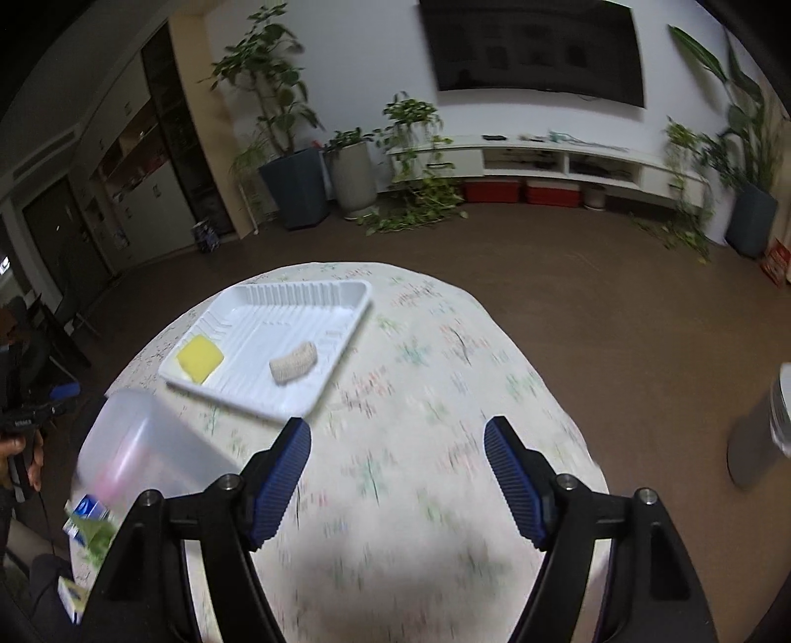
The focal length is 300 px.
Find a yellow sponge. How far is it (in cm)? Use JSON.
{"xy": [199, 359], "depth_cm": 33.5}
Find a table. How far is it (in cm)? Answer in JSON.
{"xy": [396, 495], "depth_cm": 20.9}
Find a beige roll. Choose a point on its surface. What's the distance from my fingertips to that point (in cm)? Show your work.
Where the fingertips would meet: at (399, 426), depth ≈ 12.9 cm
Beige roll: at (293, 364), depth ≈ 29.8 cm
Forward = object depth - fingertip depth = 29.8 - 12.9 = 16.9 cm
Right of the fingertips ≈ -10.7 cm
Down from the fingertips ≈ -1.5 cm
Distance = √(forward² + right² + down²) = √(16.9² + (-10.7)² + (-1.5)²) = 20.1 cm
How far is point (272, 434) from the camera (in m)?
0.267
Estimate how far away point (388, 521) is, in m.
0.194
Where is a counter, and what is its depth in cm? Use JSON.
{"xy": [445, 396], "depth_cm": 26.5}
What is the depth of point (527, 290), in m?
1.072
